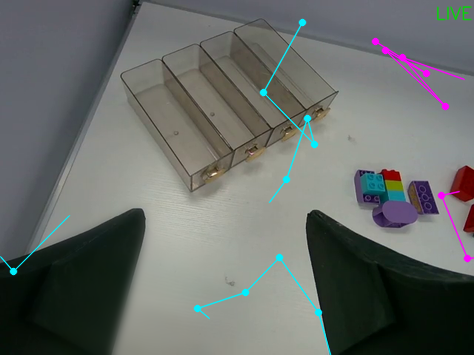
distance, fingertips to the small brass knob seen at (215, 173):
0.304 m
